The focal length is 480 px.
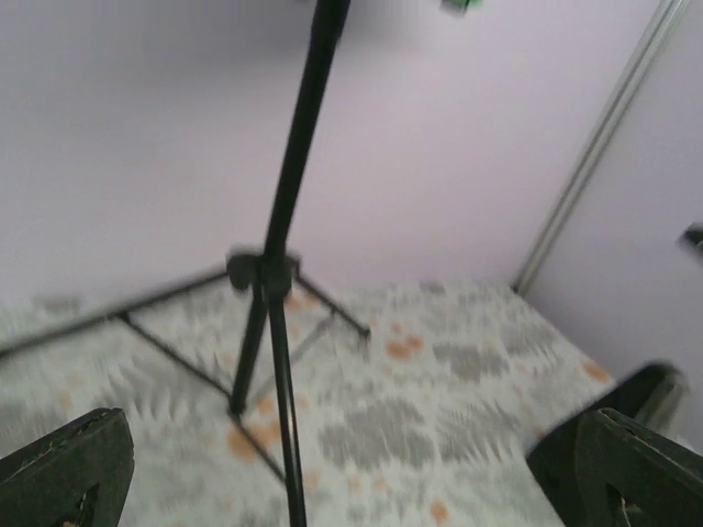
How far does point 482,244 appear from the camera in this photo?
921mm

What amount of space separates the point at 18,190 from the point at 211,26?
27.5 centimetres

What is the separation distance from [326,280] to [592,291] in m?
0.509

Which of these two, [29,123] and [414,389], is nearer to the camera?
[29,123]

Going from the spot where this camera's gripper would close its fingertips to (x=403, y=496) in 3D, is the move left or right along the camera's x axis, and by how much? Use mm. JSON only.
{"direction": "right", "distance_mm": 54}

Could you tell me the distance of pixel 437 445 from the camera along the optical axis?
0.575m

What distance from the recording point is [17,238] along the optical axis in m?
0.536

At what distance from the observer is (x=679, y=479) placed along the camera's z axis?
0.065 m

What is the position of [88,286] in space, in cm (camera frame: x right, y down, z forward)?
(-34.1, 2.9, 60.8)

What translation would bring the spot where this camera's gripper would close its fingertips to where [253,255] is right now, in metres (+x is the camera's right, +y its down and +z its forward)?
(-0.085, -0.041, 0.313)

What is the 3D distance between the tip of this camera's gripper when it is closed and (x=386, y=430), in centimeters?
50.4

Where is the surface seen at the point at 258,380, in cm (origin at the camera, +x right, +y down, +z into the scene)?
(-11.4, 14.3, 58.0)

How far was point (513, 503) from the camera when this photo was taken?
0.531 meters

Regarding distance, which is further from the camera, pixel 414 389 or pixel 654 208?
pixel 654 208

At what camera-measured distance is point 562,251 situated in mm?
952

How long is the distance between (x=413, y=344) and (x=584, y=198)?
467mm

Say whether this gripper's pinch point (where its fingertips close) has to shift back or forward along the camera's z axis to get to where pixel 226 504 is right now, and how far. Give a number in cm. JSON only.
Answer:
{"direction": "forward", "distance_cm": 34.3}

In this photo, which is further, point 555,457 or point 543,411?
point 543,411

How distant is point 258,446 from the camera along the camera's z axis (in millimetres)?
498

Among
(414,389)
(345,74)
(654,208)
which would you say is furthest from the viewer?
(654,208)

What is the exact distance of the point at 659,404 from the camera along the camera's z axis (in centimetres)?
46.8

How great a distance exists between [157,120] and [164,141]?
25mm

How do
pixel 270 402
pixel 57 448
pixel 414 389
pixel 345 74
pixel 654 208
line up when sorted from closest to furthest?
pixel 57 448
pixel 270 402
pixel 345 74
pixel 414 389
pixel 654 208

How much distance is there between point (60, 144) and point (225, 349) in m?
0.302

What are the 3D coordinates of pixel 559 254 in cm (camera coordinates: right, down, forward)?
(41.8, -1.9, 95.8)

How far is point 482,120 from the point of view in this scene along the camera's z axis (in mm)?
744

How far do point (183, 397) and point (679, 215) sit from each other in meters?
0.799
